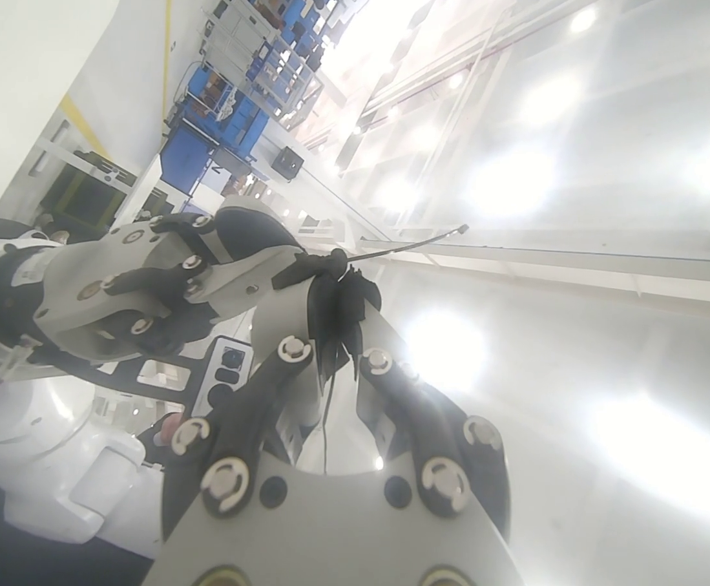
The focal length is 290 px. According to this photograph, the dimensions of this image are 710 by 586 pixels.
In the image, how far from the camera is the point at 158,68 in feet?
9.664

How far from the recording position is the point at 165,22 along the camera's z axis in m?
2.550

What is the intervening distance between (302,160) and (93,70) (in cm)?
305.2

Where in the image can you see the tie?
[398, 247]

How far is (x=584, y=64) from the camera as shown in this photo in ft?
12.740

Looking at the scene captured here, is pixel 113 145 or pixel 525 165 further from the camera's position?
pixel 525 165

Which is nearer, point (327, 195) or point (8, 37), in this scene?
point (8, 37)

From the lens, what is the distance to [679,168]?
2.941 meters

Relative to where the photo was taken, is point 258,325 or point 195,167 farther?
point 195,167

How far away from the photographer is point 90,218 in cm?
230.3

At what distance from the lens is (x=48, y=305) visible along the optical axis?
5.19 inches

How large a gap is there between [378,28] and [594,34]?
3.426 m

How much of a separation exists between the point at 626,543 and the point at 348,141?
265.75 inches

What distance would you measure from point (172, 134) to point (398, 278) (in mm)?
4424

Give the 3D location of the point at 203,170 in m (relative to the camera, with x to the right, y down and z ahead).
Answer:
(-2.618, -2.102, 4.776)

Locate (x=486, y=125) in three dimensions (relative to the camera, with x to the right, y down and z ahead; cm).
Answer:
(207.7, -269.3, 463.9)

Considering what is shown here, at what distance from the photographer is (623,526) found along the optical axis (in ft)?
8.568

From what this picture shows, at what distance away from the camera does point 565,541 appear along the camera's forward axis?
2.879 meters
